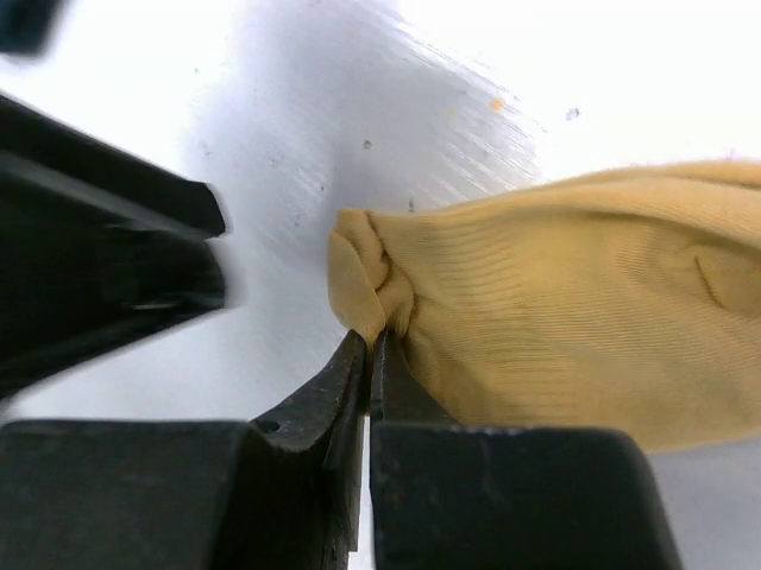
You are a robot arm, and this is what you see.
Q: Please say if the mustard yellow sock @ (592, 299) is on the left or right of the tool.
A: Going by the photo, right.
